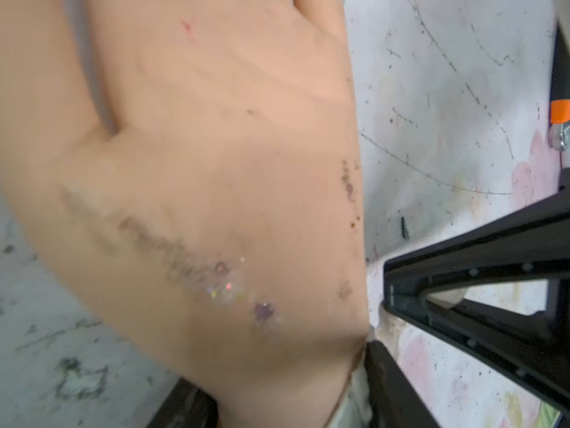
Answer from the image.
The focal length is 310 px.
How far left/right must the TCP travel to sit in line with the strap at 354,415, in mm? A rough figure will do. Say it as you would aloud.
fifteen millimetres to the right
